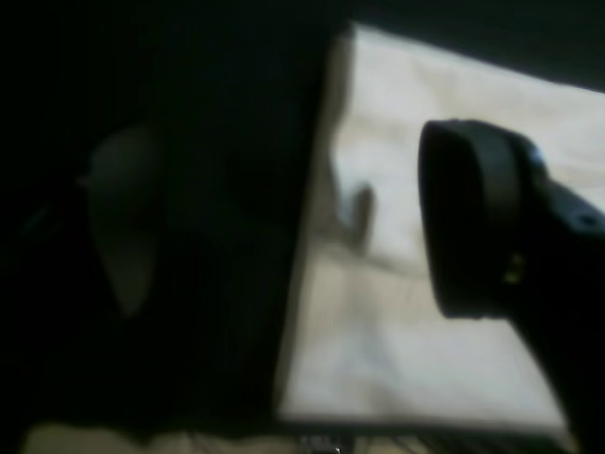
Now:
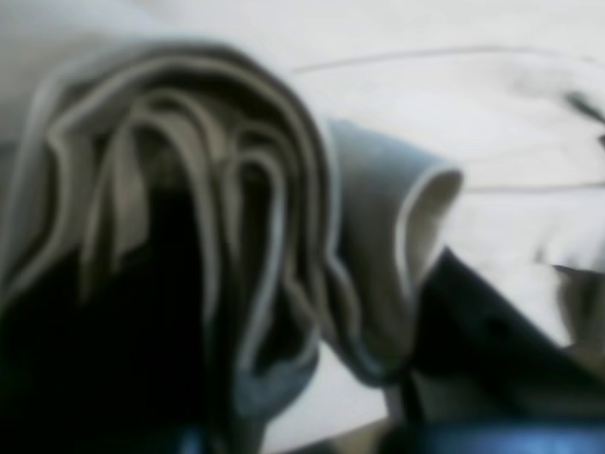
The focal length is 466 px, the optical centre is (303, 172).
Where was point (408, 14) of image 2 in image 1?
out of view
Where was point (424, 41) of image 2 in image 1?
out of view
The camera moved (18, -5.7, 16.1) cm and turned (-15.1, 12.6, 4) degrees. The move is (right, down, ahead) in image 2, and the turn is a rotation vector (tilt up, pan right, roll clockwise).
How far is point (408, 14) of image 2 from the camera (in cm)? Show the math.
Match in image 1: out of view, so can't triangulate
Depth by eye ~ 18.6 cm
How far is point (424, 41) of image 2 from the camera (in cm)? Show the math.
Match in image 1: out of view, so can't triangulate
Depth by eye ~ 19.1 cm
